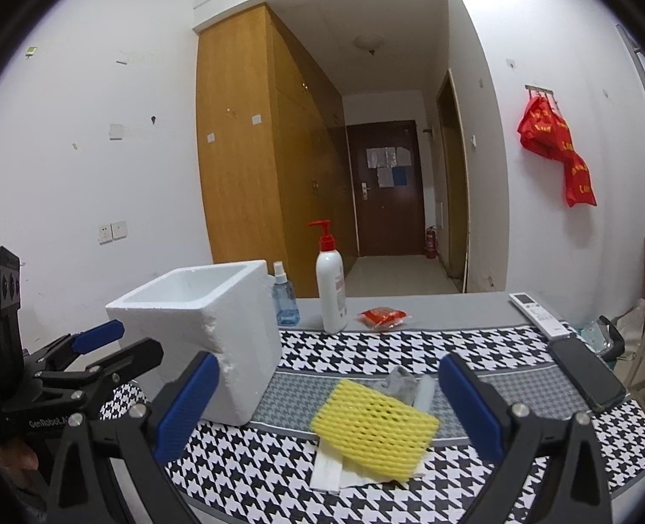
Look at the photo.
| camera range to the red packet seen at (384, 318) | 18in. |
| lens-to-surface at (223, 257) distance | 68in. |
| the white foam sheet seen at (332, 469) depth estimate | 7in. |
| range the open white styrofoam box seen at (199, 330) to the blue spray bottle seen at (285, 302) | 12in. |
